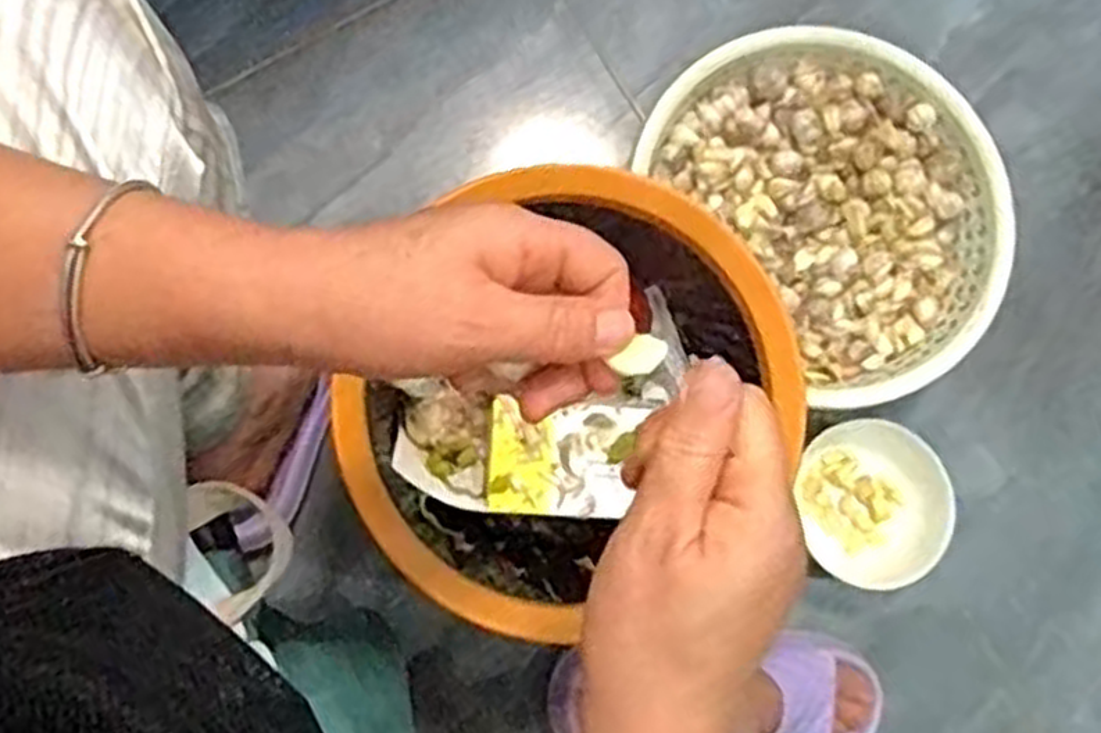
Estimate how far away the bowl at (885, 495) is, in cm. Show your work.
Opposite edges: (876, 418), (876, 592)
Real span ≈ 13.6 cm
Span in the image = 592 - 418 = 174 px
Focal length ≈ 1020 px
Depth = focal length * real span / span in the image = 1020 * 13.6 / 174 = 79.7 cm
